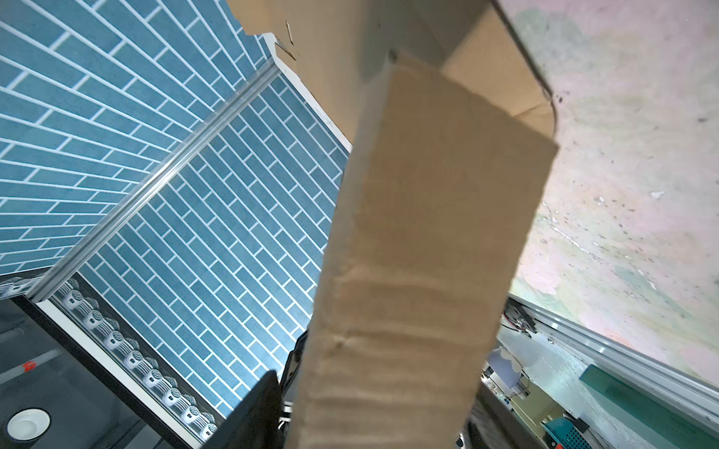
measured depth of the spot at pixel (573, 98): 13.6 cm
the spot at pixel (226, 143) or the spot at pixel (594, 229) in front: the spot at pixel (594, 229)
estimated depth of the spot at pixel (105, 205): 70.9 cm
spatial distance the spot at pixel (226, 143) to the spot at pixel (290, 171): 20.4 cm
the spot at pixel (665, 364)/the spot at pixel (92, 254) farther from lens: the spot at pixel (92, 254)
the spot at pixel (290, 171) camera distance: 80.1 cm
